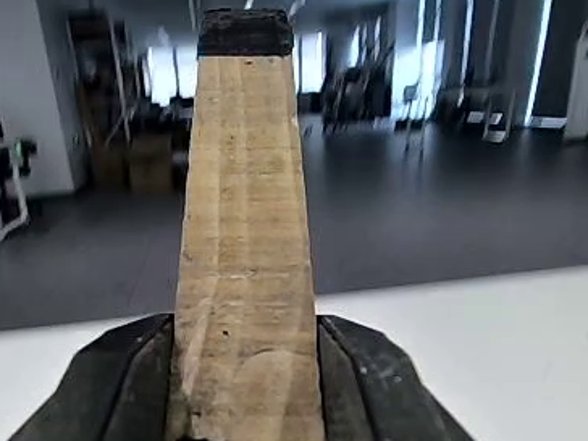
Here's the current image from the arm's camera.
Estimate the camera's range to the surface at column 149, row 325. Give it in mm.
approximately 86 mm

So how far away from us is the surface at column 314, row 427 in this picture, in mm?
approximately 83 mm

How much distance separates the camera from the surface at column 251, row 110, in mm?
approximately 131 mm

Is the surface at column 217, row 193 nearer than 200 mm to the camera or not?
yes

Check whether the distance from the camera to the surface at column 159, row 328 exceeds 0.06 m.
yes

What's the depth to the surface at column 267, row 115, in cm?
approximately 13.1 cm

